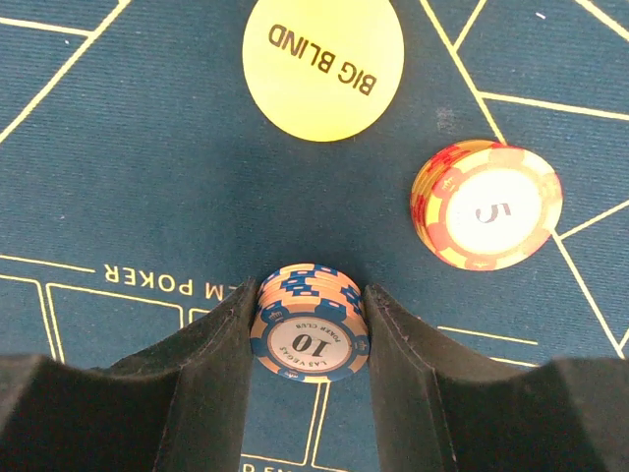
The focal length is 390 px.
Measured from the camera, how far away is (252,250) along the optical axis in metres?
0.147

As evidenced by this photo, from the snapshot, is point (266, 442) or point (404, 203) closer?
point (404, 203)

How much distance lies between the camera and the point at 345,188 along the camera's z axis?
134 mm

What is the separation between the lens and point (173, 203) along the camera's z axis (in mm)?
142

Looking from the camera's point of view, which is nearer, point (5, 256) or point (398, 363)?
point (398, 363)

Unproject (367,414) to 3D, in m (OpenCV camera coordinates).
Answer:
(0.024, 0.082, 0.180)

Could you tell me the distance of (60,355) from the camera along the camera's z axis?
180 millimetres

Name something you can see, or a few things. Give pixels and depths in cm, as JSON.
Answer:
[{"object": "yellow BIG BLIND disc", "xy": [322, 64], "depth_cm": 11.4}, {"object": "round mat", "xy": [118, 147], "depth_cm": 13.4}]

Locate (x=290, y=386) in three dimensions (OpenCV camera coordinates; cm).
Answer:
(-1.1, 6.7, 17.6)

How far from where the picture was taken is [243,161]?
0.133m

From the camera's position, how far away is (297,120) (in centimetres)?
12.1

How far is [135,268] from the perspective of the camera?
0.156 m

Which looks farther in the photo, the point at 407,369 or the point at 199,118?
the point at 199,118

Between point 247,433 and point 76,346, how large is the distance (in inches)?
3.60

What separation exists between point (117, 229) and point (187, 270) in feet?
0.101

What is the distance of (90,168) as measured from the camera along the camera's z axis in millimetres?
139

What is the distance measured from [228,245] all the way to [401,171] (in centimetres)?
6.9
